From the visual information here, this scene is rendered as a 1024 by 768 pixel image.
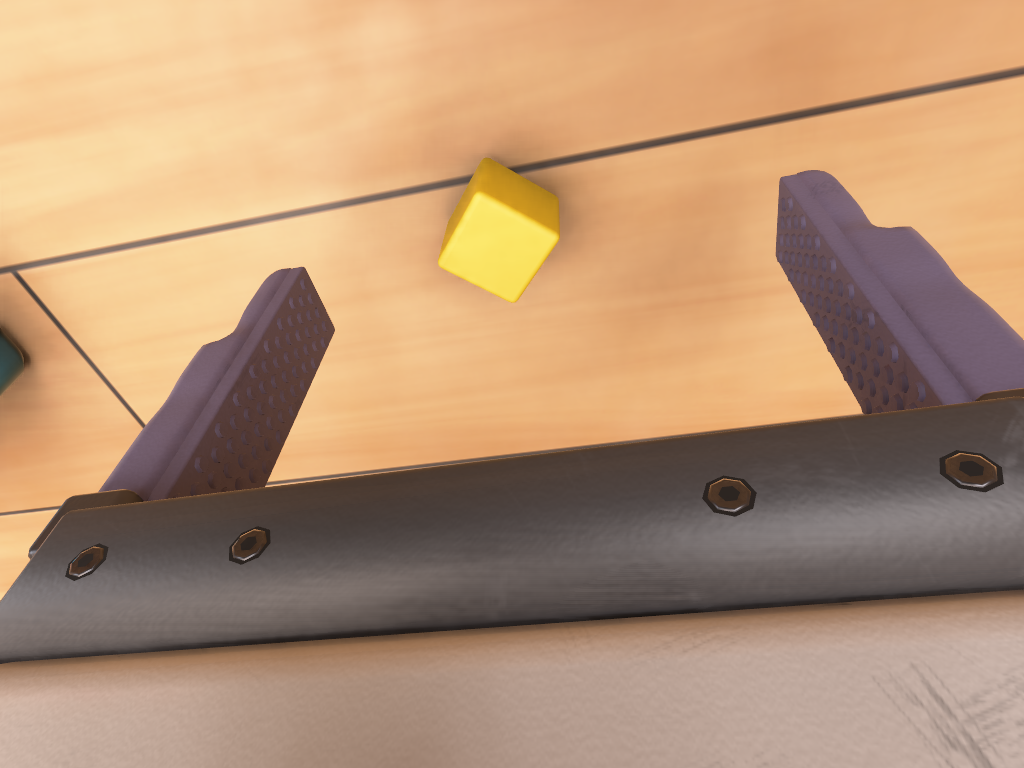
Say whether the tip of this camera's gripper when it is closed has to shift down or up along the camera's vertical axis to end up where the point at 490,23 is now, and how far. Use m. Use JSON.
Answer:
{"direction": "up", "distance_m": 0.061}

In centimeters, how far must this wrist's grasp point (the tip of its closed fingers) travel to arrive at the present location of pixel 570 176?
4.6

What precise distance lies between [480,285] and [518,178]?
3.3 cm

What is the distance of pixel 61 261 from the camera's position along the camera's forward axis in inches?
8.22

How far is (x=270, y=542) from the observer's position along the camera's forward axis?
6.7 cm

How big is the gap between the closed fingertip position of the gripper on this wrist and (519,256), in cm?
2.2

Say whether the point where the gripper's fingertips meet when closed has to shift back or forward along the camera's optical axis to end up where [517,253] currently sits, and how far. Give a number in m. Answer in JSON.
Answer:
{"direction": "forward", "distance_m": 0.020}

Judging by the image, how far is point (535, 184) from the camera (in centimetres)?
18.2

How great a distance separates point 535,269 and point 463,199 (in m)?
0.030

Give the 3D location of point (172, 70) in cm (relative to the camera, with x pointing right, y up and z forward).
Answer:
(-9.1, 8.4, 16.7)

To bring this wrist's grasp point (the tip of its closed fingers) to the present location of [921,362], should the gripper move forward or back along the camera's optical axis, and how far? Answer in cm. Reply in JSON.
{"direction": "back", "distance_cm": 6.6}

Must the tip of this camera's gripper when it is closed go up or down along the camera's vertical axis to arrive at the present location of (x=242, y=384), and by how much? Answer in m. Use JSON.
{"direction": "down", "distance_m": 0.030}

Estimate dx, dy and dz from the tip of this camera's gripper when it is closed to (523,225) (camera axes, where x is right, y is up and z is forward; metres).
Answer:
(-0.002, 0.012, 0.015)

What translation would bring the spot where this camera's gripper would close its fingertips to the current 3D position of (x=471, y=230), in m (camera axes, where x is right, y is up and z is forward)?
(-0.016, 0.011, 0.016)

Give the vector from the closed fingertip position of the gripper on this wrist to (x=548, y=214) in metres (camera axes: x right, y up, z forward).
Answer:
(0.005, 0.017, 0.022)

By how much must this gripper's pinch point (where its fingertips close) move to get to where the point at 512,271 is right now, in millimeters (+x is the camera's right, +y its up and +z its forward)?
(-5, 2, 24)

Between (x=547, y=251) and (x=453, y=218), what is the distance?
0.104 ft

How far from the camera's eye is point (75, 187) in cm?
19.1

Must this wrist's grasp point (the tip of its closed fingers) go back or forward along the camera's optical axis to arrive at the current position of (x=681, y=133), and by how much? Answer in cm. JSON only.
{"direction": "forward", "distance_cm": 2.3}

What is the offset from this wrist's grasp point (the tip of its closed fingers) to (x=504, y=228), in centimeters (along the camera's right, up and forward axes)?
(-0.7, 1.2, 1.5)
